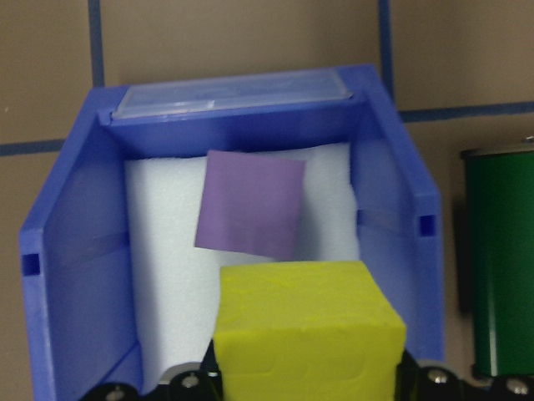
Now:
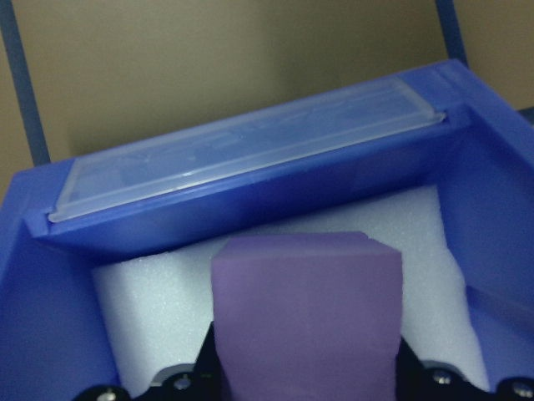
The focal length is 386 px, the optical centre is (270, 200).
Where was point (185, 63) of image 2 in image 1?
[206, 41]
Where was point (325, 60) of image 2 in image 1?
[299, 55]
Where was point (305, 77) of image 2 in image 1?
[284, 64]
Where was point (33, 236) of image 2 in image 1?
[101, 124]
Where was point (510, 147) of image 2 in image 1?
[375, 114]
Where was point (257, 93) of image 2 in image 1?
[250, 69]
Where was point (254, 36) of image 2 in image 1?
[254, 31]
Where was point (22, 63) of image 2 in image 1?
[97, 22]
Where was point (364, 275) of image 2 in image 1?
[281, 166]
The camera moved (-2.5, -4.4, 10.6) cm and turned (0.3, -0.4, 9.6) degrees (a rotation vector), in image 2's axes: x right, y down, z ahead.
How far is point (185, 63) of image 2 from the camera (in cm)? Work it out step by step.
In image 1: (206, 41)
Lens distortion: small
Without the rotation = (206, 41) rotated by (-0.3, 0.4, -9.6) degrees = (184, 56)
Disparity in y = 56 - 63 = -7 px, too small to triangulate
Depth ≈ 21.7 cm
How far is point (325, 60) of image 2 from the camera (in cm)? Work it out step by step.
In image 1: (299, 55)
Lens distortion: small
Without the rotation = (299, 55) rotated by (-0.3, 0.4, -9.6) degrees = (277, 54)
Disparity in x = 277 - 325 = -48 px
Pixels from centre = 277 - 270 = 7 px
Depth = (focal length * move right - pixels from centre * move ahead) / disparity = (386 * (-2.5) - 7 * 10.6) / (-48) = (-965 - 74.2) / (-48) = -1039.2 / (-48) = 21.7 cm
